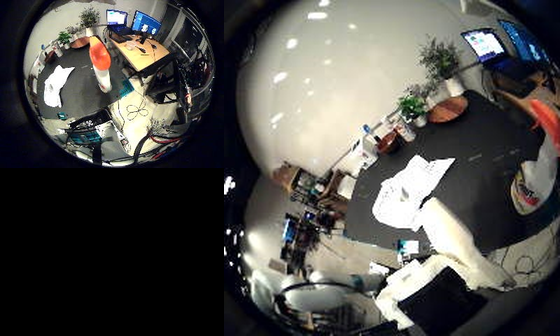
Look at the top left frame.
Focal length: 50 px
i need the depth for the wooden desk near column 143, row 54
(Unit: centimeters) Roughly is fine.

58 centimeters

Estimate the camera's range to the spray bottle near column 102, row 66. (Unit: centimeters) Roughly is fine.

9 centimeters

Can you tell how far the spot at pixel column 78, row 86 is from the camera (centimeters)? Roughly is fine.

28 centimeters

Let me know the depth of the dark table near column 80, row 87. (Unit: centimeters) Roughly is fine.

28 centimeters

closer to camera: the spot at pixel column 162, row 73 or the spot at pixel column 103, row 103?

the spot at pixel column 103, row 103

